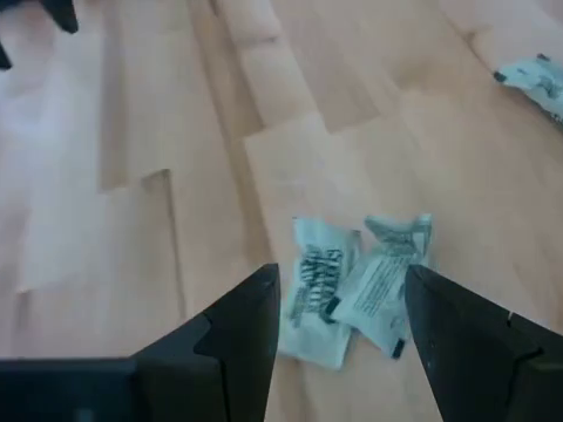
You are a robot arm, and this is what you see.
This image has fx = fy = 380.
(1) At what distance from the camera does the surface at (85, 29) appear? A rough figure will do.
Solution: 32 centimeters
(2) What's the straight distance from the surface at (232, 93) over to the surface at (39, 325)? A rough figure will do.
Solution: 16 centimeters
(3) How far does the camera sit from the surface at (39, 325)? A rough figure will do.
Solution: 19 centimeters
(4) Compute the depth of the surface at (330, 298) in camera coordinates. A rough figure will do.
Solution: 14 centimeters
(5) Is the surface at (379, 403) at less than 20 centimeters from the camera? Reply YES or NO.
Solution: YES
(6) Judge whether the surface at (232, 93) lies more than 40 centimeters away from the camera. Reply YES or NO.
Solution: NO
